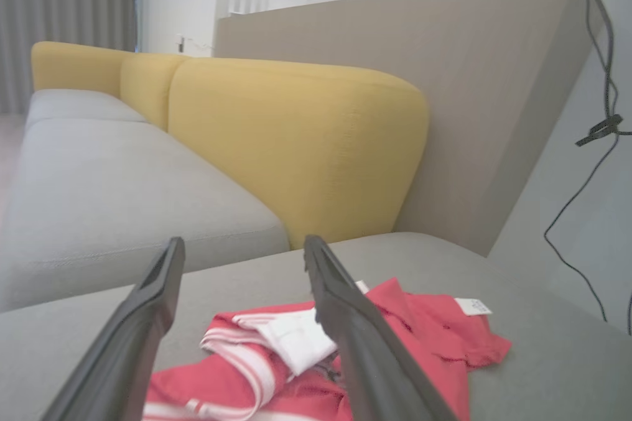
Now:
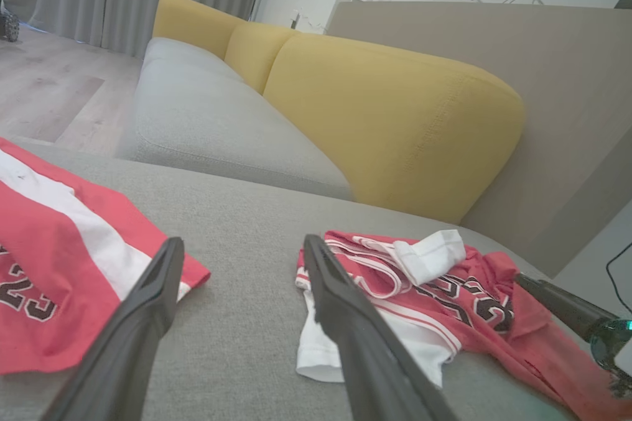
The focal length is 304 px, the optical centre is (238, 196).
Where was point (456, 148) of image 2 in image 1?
[372, 158]
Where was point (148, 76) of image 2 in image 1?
[27, 150]
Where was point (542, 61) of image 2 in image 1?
[425, 48]
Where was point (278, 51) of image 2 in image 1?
[173, 81]
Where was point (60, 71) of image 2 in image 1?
out of view
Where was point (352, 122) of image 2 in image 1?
[264, 149]
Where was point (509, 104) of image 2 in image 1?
[408, 101]
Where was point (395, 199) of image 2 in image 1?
[329, 224]
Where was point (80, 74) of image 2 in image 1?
out of view
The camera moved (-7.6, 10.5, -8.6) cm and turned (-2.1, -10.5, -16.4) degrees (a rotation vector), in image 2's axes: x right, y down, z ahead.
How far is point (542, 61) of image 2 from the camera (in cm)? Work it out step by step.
Same point in image 1: (425, 48)
Lens distortion: too large to triangulate
Depth by eye ≈ 69.7 cm
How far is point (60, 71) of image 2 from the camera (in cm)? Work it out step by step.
Same point in image 1: out of view, so can't triangulate
Depth by eye ≈ 188.4 cm
